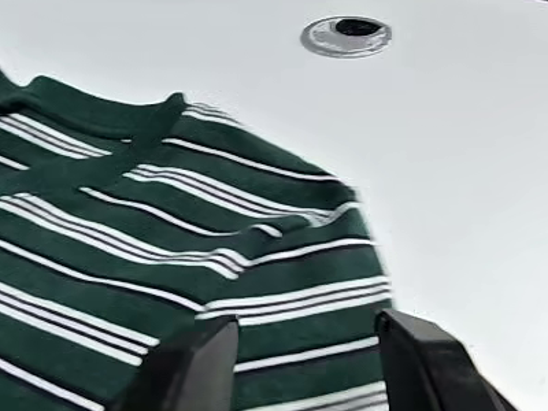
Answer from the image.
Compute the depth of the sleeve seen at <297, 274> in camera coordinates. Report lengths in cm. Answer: About 15.3 centimeters.
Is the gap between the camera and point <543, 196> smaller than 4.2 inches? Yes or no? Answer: No.
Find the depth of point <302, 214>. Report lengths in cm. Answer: About 17.9 centimeters.
